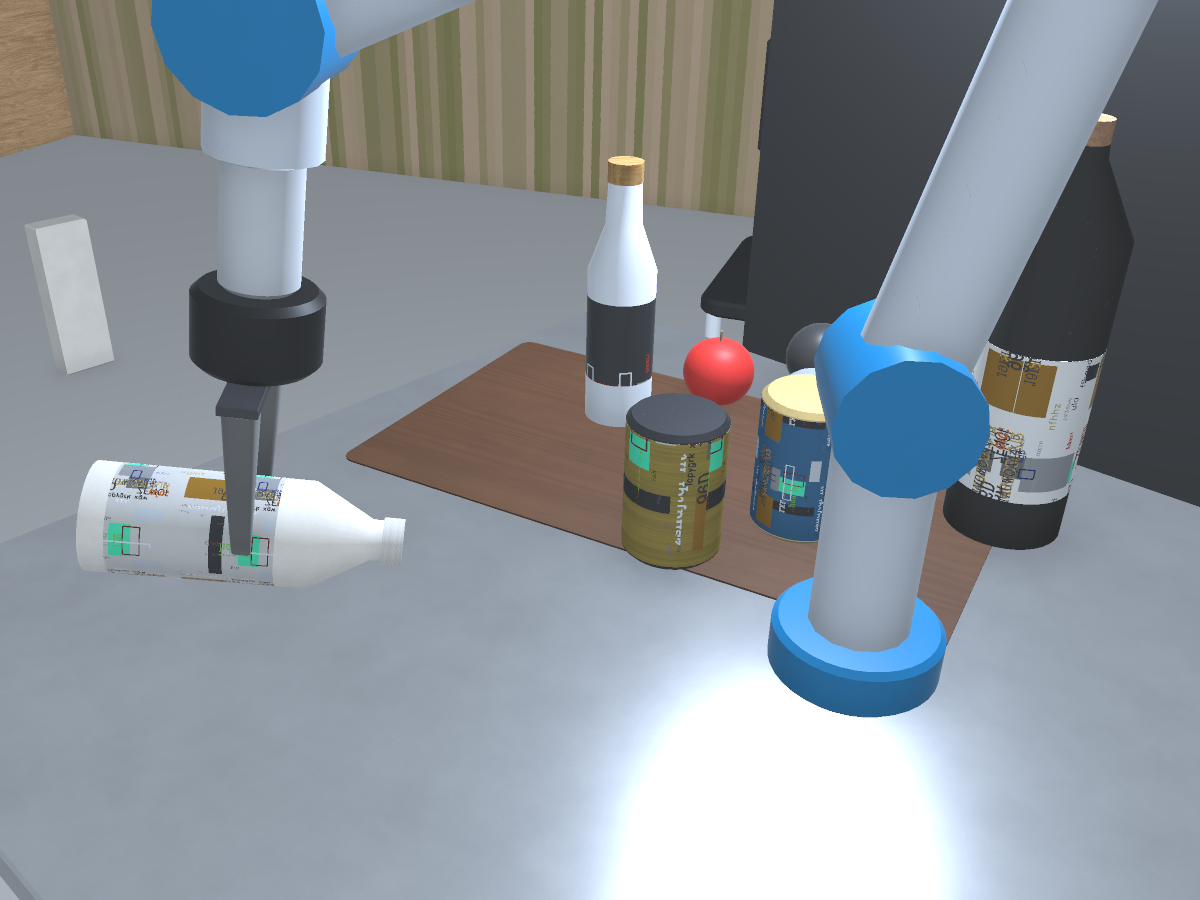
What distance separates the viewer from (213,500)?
675mm

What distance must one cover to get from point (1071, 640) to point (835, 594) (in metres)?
0.20

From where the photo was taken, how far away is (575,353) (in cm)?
115.1

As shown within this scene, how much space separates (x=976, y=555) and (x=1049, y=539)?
0.204ft

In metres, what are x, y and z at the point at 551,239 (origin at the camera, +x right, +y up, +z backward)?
(-0.161, 0.699, -3.745)

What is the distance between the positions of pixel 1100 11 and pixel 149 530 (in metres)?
0.57

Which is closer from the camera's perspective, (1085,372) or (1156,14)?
(1085,372)

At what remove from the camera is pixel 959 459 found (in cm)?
60.2

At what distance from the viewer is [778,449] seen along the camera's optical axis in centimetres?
81.9

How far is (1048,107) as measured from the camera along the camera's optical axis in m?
0.53

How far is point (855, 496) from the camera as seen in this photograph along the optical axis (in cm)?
63.9

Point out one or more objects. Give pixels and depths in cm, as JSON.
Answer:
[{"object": "bottle", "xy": [620, 302], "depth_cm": 95.4}]

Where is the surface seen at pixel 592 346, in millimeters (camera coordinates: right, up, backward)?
(-7, 91, -986)

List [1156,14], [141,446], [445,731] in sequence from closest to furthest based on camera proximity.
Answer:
[445,731]
[1156,14]
[141,446]

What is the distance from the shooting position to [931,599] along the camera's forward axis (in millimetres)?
792

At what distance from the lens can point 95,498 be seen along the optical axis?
0.66 metres

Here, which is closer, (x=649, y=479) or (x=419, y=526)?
(x=649, y=479)

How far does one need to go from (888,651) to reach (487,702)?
24.6cm
